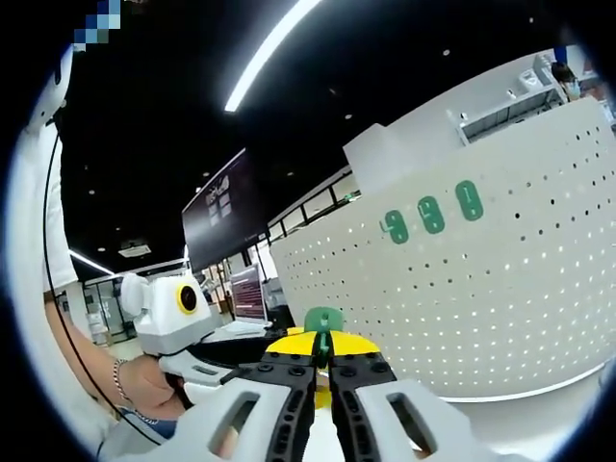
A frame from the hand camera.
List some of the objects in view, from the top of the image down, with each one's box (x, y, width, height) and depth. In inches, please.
1. black monitor: [182, 149, 86, 123]; 29.0 in
2. laptop: [204, 264, 67, 79]; 32.9 in

